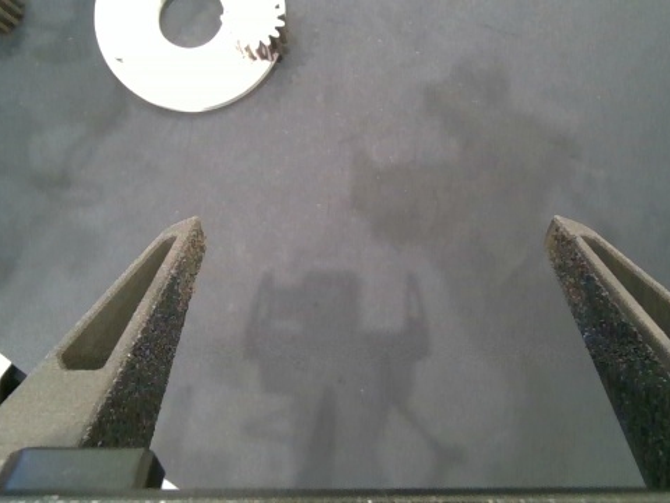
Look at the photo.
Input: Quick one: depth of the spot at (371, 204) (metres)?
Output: 0.331
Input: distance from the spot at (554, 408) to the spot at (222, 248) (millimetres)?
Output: 267
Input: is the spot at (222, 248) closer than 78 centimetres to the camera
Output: Yes
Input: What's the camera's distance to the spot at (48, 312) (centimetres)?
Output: 32.7
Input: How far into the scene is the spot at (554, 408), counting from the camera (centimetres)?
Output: 32.6
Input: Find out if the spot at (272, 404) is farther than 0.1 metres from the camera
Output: Yes
